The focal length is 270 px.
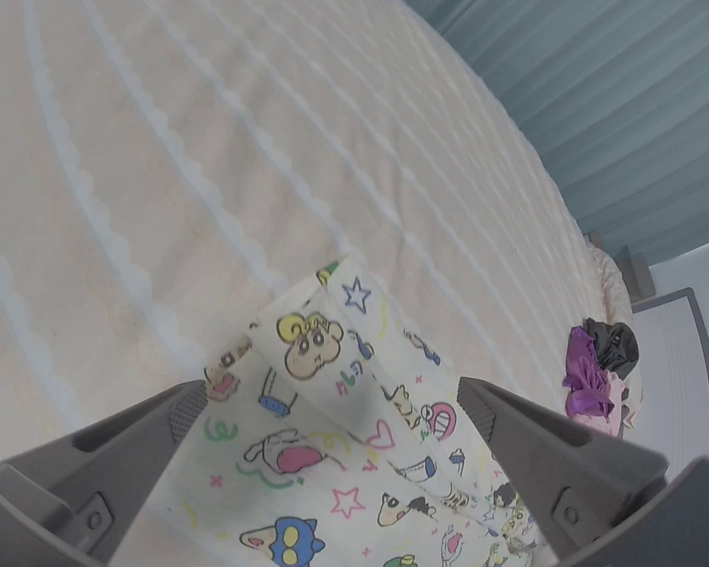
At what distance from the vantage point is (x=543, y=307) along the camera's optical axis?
18.59 inches

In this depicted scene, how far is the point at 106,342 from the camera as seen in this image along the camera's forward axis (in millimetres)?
118

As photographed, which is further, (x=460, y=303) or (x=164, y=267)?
(x=460, y=303)

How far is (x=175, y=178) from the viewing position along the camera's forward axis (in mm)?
164

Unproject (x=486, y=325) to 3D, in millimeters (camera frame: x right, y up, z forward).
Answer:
(172, -57, 334)

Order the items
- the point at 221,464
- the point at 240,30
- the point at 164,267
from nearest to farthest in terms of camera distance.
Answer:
the point at 221,464
the point at 164,267
the point at 240,30

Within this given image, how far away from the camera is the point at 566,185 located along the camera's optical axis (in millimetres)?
1174

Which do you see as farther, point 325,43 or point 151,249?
point 325,43

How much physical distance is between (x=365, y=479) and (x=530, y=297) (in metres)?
0.424

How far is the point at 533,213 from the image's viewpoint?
599 millimetres

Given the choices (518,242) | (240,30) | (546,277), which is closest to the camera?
(240,30)

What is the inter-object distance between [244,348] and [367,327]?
0.315 feet

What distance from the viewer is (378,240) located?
265mm

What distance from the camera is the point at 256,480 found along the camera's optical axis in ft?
0.445

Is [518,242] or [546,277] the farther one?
[546,277]

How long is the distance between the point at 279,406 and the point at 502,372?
0.297 m

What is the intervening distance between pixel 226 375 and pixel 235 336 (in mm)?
28

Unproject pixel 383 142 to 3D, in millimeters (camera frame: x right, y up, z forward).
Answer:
(40, 182, 319)

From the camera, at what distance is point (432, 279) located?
29.6 cm

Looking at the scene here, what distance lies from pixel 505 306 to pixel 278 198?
0.350m

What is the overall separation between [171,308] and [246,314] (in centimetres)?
4.9

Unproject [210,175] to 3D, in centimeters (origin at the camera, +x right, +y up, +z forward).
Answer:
(-11.2, 8.3, 18.1)

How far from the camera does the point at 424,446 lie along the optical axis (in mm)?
201
